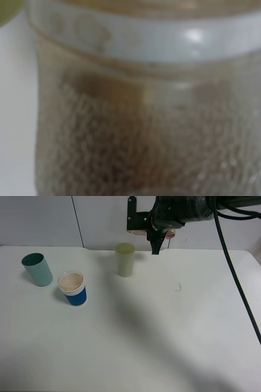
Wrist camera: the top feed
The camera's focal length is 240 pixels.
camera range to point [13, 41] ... 212 mm
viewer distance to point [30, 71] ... 230 mm
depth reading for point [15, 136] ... 233 mm
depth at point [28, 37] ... 223 mm
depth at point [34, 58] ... 231 mm
